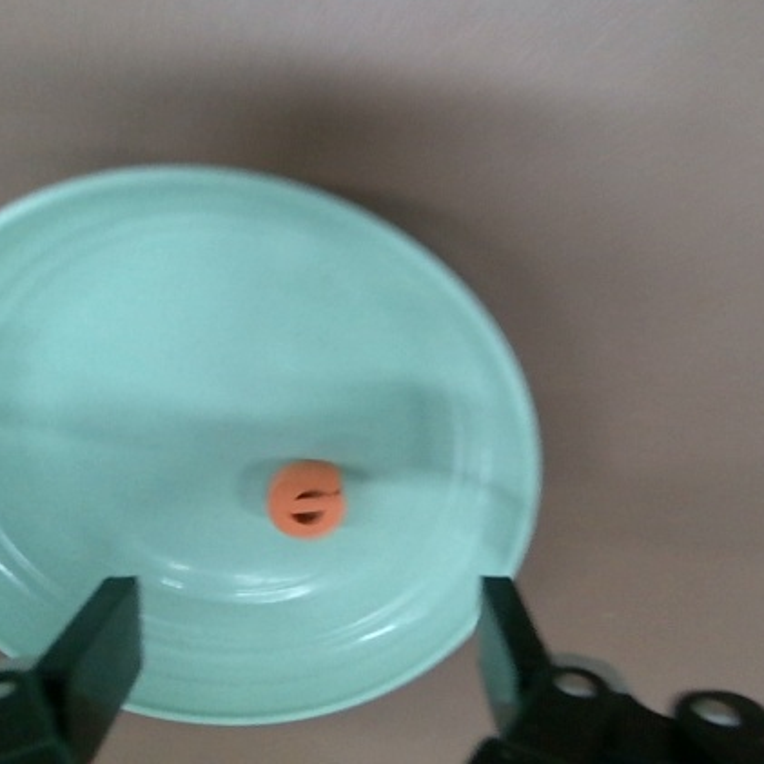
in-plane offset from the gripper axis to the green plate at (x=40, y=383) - Left: 9 centimetres, up: 4 centimetres.
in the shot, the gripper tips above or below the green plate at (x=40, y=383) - Below.
